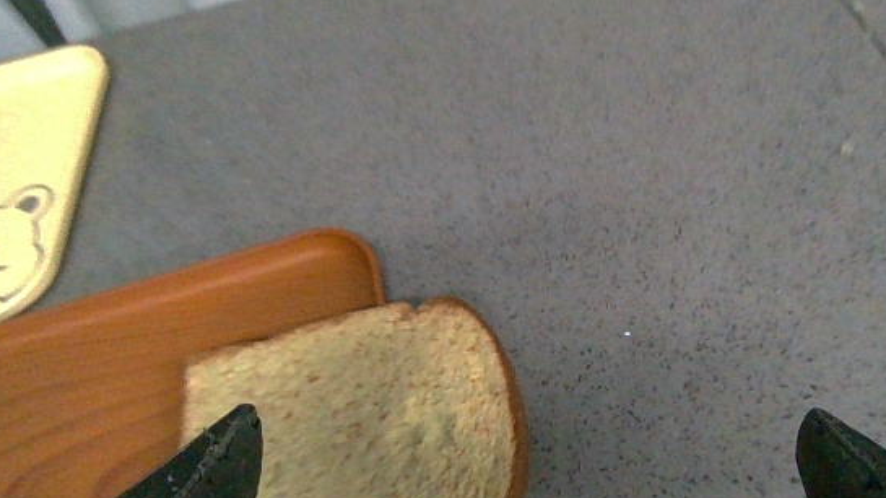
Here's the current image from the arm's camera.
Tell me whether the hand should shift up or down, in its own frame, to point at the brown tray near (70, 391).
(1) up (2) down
2
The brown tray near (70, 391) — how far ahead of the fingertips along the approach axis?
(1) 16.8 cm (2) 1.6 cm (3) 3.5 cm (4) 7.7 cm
1
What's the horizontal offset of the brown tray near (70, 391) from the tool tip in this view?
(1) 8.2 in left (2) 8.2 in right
1
